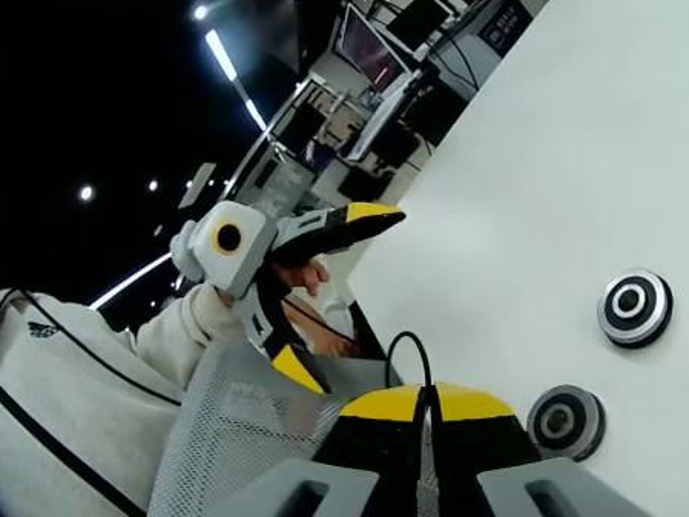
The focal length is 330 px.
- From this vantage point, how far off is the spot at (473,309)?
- 10.2 in
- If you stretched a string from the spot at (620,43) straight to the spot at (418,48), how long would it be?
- 100.9 in
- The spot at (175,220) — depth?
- 200.4 in
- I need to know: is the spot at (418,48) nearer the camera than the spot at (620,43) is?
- No
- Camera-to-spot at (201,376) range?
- 10.5 in
